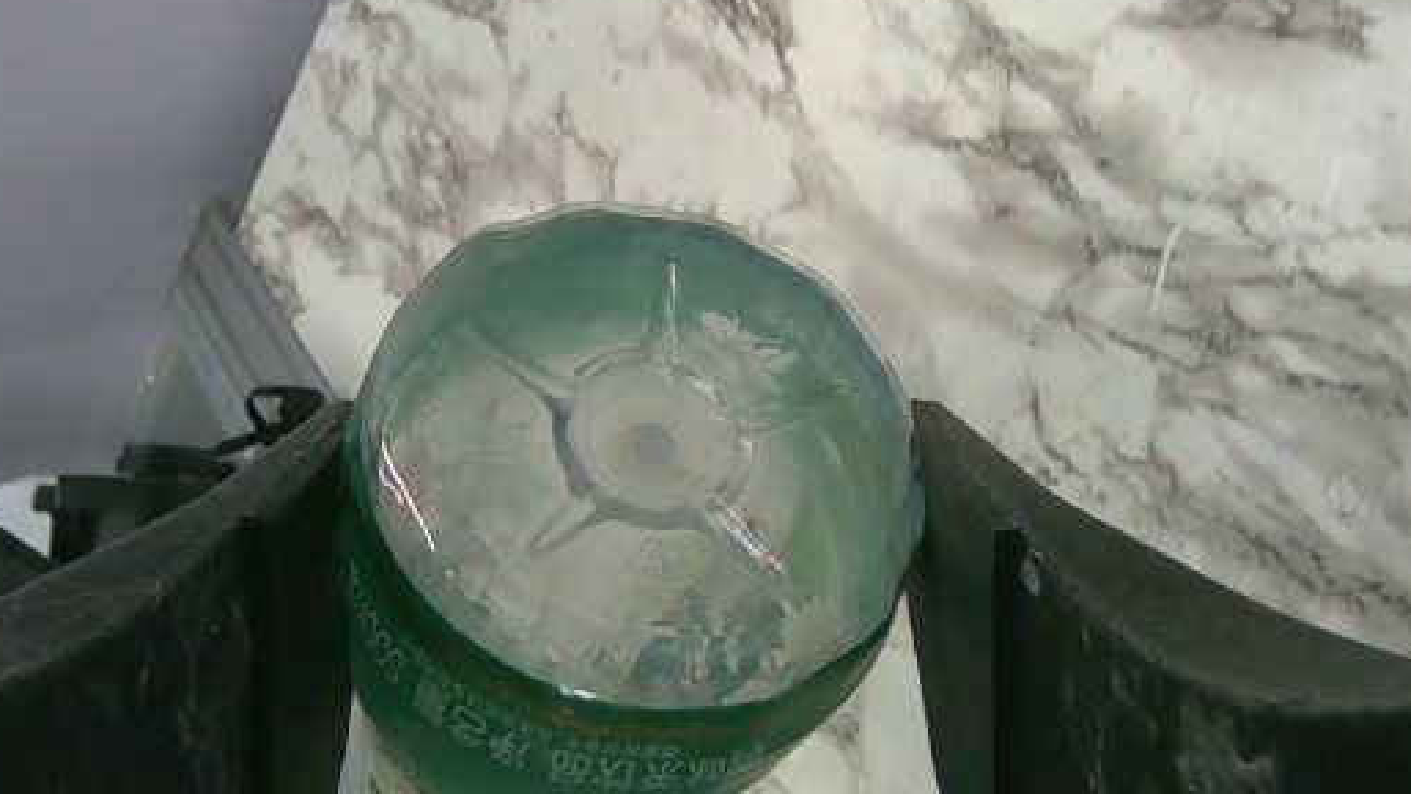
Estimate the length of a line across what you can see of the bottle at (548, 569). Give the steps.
True size: about 5.6 cm
Opposite edges: (349, 559), (900, 587)
Size in the image = sqrt((900 - 349)^2 + (587 - 559)^2) = 552 px
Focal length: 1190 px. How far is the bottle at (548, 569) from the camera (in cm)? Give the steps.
Distance from the camera = focal length * true size / size in the image = 1190 * 5.6 / 552 = 12.1 cm
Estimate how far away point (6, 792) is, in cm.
6.4
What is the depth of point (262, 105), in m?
0.785
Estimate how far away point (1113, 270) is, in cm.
35.8
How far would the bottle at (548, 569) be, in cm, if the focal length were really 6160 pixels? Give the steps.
Distance from the camera = focal length * true size / size in the image = 6160 * 5.6 / 552 = 62.5 cm
